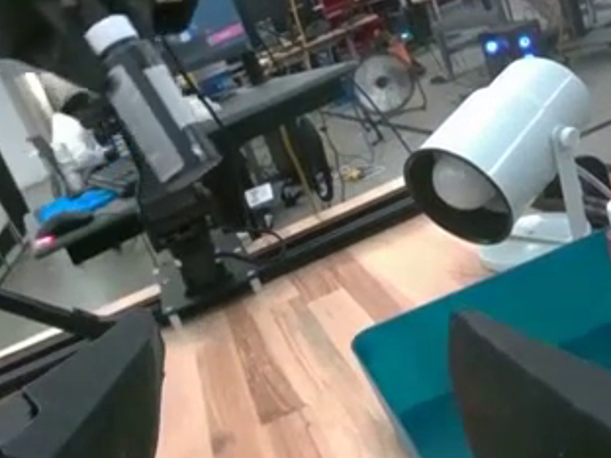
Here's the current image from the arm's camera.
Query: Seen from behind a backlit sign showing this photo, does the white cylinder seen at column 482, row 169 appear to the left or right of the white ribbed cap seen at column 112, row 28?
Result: left
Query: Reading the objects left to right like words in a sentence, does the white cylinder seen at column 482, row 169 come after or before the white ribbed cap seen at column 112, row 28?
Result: after
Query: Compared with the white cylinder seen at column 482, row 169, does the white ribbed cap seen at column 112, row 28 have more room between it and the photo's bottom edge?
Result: yes
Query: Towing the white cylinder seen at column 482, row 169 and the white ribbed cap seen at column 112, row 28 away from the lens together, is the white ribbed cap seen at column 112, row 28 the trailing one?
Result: yes
